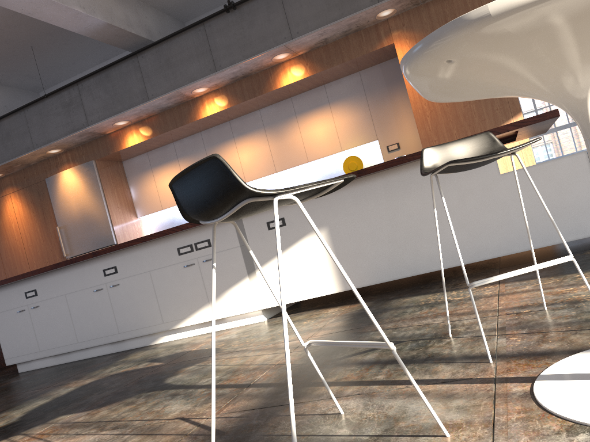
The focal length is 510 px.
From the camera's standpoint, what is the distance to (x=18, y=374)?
5141mm

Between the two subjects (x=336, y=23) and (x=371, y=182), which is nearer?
(x=371, y=182)

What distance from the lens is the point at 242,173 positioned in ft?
23.4

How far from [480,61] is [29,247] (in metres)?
8.29

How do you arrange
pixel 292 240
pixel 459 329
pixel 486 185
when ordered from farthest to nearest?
1. pixel 292 240
2. pixel 486 185
3. pixel 459 329

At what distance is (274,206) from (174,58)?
5595 mm

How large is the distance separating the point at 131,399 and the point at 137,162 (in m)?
5.65

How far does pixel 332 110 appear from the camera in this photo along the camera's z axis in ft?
21.6

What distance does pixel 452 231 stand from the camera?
1.94 meters

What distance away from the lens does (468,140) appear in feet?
7.21

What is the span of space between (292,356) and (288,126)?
182 inches

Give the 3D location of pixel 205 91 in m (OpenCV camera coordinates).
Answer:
(-1.42, -1.79, 6.50)

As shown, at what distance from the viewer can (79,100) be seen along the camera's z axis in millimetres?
6677

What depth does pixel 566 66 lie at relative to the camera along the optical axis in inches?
47.1

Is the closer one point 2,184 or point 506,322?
point 506,322

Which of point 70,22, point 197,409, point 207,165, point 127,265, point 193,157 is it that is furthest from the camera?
point 193,157

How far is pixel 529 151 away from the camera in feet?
17.5

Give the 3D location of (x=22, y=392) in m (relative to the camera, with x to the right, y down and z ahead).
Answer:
(-2.28, 1.24, 3.95)

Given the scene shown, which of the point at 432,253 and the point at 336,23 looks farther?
the point at 336,23

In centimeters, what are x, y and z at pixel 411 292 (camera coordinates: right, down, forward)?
(69, 44, 374)

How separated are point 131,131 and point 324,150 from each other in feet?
8.86

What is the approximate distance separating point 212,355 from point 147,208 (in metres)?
6.73

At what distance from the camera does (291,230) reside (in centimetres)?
405
